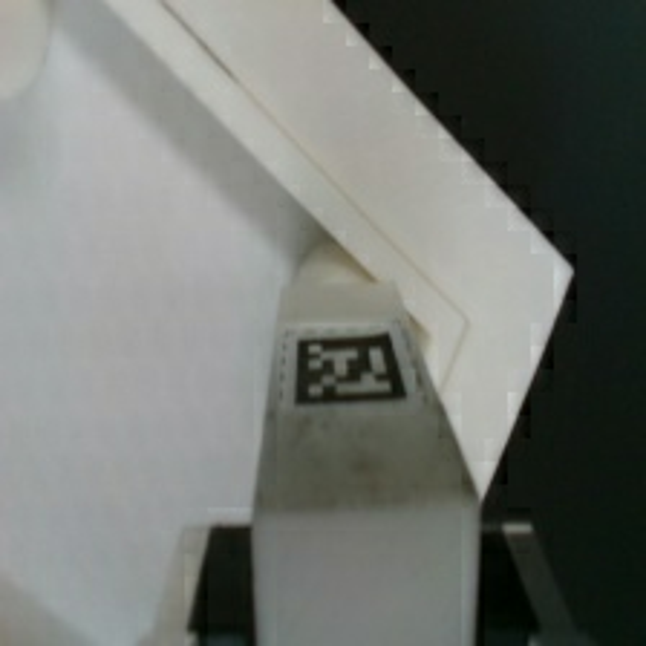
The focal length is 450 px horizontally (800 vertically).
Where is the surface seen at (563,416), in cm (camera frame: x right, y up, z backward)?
(8.1, -1.9, -15.7)

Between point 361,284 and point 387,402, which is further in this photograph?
point 361,284

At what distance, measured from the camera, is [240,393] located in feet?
0.499

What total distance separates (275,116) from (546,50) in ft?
0.277

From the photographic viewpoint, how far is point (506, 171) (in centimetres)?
14.4

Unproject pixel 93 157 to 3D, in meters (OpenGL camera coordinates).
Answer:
(-0.071, 0.028, -0.139)

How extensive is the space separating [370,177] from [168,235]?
0.219 feet

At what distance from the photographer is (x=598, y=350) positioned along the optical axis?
15.4 cm

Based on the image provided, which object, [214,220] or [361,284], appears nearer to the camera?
[361,284]

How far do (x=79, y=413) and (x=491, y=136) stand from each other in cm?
14.3

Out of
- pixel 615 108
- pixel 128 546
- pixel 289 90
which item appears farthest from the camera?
pixel 128 546

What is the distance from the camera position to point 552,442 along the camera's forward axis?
159mm

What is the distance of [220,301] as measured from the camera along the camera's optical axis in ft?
0.483

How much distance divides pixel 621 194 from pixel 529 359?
0.052 m

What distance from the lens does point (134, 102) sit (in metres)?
0.137

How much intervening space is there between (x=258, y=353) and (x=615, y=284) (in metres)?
0.118

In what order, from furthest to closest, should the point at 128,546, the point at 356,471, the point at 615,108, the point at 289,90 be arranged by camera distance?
the point at 128,546 → the point at 615,108 → the point at 289,90 → the point at 356,471

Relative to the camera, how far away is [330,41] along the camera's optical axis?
0.111 meters

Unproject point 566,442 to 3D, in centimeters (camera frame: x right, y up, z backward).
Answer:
(8.3, -2.4, -15.9)

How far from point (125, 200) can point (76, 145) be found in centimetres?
1.6

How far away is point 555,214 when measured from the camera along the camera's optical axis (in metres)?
0.146

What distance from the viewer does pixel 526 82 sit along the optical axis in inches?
5.49
